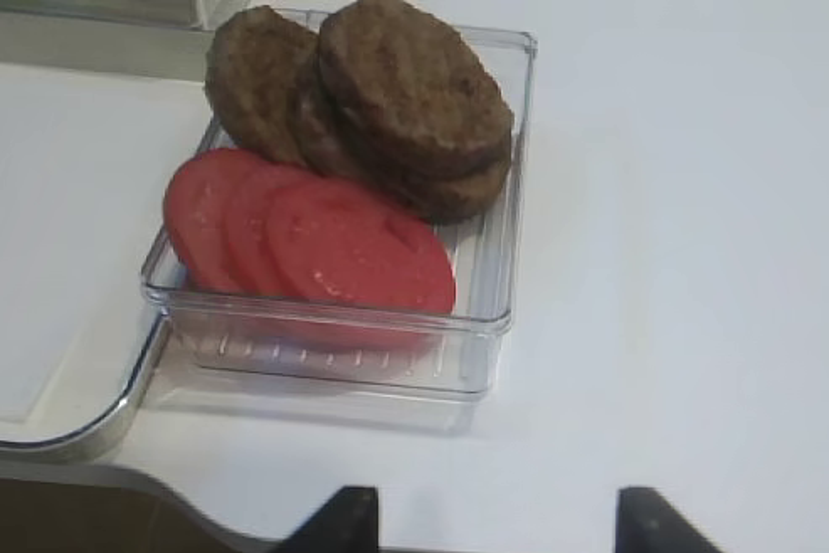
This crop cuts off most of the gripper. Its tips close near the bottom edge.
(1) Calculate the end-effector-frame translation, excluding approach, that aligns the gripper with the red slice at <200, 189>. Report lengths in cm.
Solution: 11.4 cm to the left, 1.9 cm up
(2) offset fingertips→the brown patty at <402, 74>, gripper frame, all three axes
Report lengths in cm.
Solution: 4.1 cm to the left, 5.9 cm up, 27.7 cm forward
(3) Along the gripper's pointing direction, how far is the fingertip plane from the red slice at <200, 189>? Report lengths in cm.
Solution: 21.7 cm
